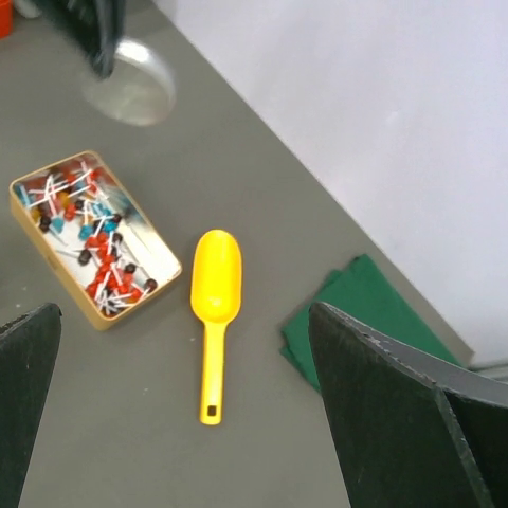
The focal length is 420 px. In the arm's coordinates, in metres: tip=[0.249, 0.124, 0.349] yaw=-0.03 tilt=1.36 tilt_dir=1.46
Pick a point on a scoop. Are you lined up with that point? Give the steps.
Scoop: at (214, 296)
Spot straight below the gripper: (61, 414)
Gap right in the picture ≈ 0.151 m
Gap up in the picture ≈ 0.135 m
Picture right, in the arm's axes = (cos(yaw), sin(yaw)) = (cos(-0.03), sin(-0.03)) = (1.000, -0.030)
Picture up, in the arm's axes = (-sin(yaw), cos(yaw)) = (0.030, 1.000)
Move = gap right × picture right + gap up × picture up = 0.151 × (1.000, -0.030) + 0.135 × (0.030, 1.000) = (0.155, 0.130) m
Target = tip + move = (0.249, 0.124) + (0.155, 0.130) = (0.404, 0.254) m
Distance to move = √(0.155² + 0.130²) = 0.202 m
Lined up (within 0.02 m)? 0.202 ≥ 0.02, so no
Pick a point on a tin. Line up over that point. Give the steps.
Tin: at (94, 239)
Spot straight below the gripper: (61, 414)
Gap right in the picture ≈ 0.008 m
Gap up in the picture ≈ 0.200 m
Picture right, in the arm's axes = (cos(yaw), sin(yaw)) = (cos(-0.03), sin(-0.03)) = (1.000, -0.030)
Picture up, in the arm's axes = (-sin(yaw), cos(yaw)) = (0.030, 1.000)
Move = gap right × picture right + gap up × picture up = 0.008 × (1.000, -0.030) + 0.200 × (0.030, 1.000) = (0.014, 0.200) m
Target = tip + move = (0.249, 0.124) + (0.014, 0.200) = (0.263, 0.324) m
Distance to move = √(0.014² + 0.200²) = 0.200 m
Lined up to begin with (within 0.02 m)? 0.200 ≥ 0.02, so no
